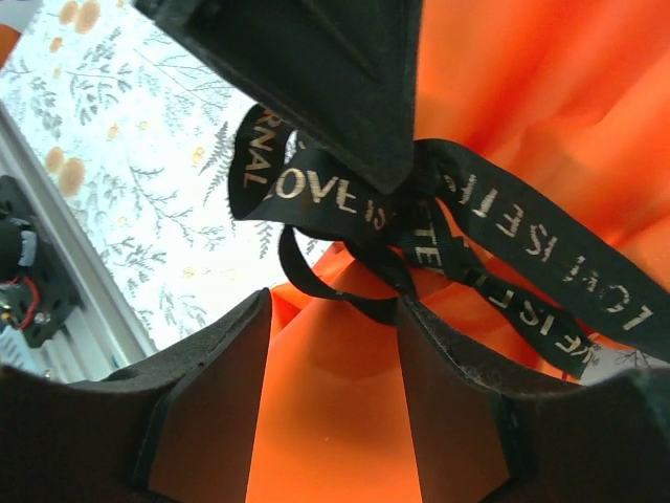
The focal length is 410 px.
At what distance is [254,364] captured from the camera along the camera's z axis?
112mm

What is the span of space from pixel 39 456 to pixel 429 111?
0.180 m

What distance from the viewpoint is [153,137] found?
364 mm

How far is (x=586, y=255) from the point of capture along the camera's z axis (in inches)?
5.28

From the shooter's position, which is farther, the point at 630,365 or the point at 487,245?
the point at 630,365

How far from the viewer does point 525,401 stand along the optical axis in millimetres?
45

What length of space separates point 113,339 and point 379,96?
1.077ft

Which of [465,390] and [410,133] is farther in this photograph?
[410,133]

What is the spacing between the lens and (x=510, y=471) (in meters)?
0.055

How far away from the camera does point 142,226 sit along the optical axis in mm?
351

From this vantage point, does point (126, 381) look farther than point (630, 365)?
No

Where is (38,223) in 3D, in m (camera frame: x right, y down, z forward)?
(-0.305, -0.027, 0.415)

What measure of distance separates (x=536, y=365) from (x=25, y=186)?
0.513 meters

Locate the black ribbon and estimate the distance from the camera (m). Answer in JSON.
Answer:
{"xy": [503, 225], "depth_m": 0.135}

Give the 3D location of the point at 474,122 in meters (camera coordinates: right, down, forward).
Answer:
(0.061, -0.057, 0.182)

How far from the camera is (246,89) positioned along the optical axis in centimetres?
9.6

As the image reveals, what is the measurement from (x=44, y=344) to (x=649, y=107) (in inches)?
18.65

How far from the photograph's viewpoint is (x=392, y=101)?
115 millimetres
